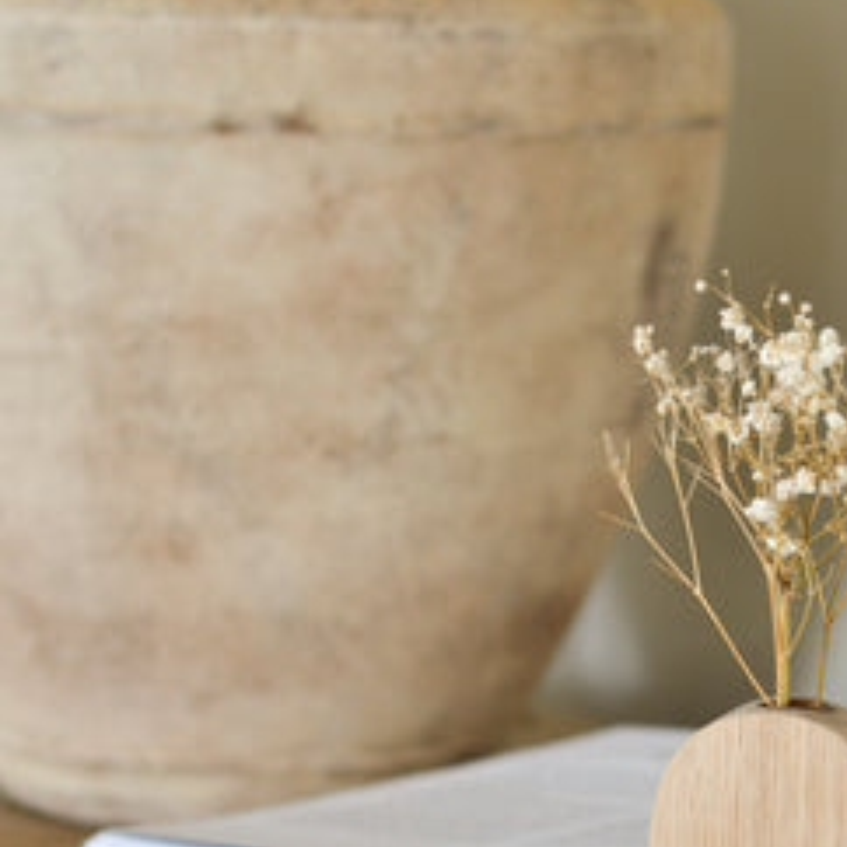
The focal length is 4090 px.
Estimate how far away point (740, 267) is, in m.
1.62
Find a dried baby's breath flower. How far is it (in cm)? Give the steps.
Location: (778, 470)
Edge pixels: (726, 281), (820, 701)
Apparent size = √((820 − 726)² + (701 − 281)²) = 430 px
Real size ≈ 11.3 cm
Distance = focal length × real size ÷ apparent size = 4090 × 11.3 ÷ 430 = 107.5 cm
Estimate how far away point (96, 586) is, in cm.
139.7
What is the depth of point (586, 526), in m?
1.46
